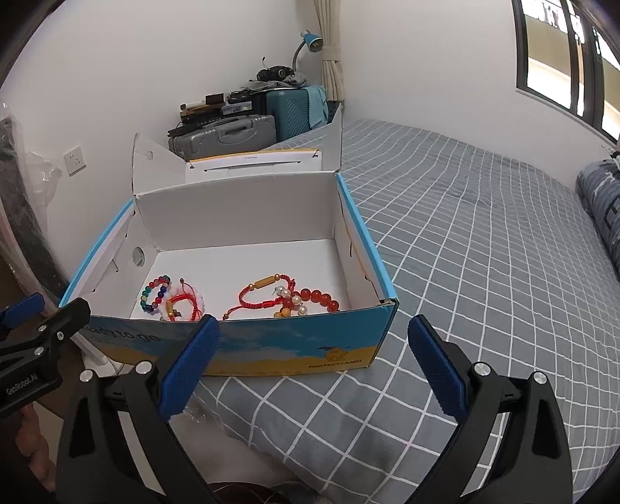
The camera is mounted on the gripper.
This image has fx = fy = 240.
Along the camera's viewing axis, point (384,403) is 19 centimetres out.
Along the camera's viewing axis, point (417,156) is 85 centimetres out.
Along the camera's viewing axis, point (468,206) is 55 centimetres out.
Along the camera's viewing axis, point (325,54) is 97 centimetres out.
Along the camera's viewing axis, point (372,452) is 16 centimetres out.
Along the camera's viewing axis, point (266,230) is 38 centimetres out.
